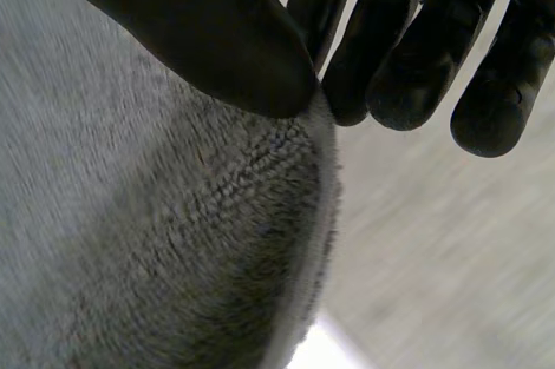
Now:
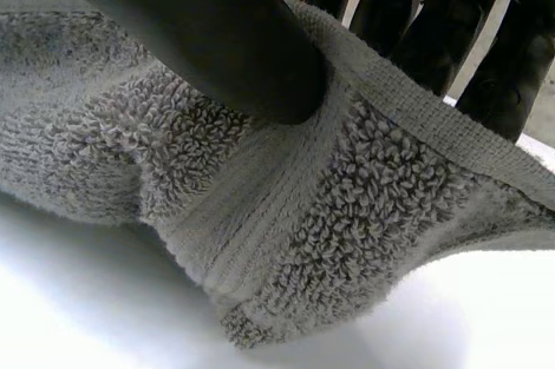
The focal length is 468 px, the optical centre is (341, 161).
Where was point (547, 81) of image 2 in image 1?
[361, 322]
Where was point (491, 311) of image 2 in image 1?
out of view
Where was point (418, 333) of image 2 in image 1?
out of view
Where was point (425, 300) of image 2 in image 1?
out of view
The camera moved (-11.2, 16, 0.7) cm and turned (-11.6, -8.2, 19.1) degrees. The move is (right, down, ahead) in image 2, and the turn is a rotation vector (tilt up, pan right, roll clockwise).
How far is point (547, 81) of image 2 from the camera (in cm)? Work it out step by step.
Match in image 1: (361, 322)
Lens distortion: small
Without the rotation = (361, 322) rotated by (11.6, 8.2, -19.1) degrees = (461, 200)
Parallax in y = 200 - 81 = 119 px
Pixels from centre = 200 - 161 = 39 px
Depth = (focal length × move down - pixels from centre × move ahead) / parallax = (468 × 16 - 39 × 0.7) / 119 = (7488 - 27.3) / 119 = 7460.7 / 119 = 62.7 cm
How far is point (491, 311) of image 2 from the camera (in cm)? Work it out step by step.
Match in image 1: out of view, so can't triangulate
Depth ≈ 30.6 cm
